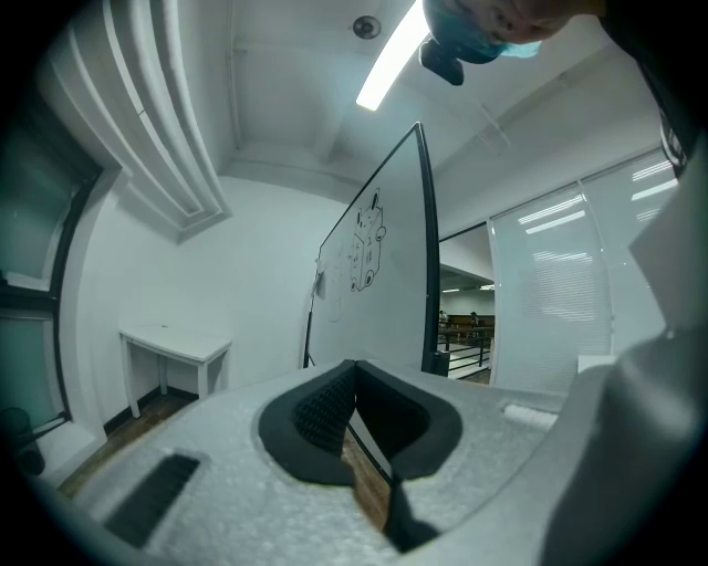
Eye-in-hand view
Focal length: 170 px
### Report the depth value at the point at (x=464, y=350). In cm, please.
329.1 cm or so.

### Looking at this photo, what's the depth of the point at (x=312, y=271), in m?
Somewhere near 1.808 m.

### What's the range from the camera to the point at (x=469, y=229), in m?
I'd say 2.025 m.

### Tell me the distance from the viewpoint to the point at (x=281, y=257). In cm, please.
171.1 cm or so.

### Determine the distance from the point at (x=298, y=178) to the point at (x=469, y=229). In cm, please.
Roughly 247.0 cm.

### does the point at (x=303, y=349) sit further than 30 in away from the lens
Yes

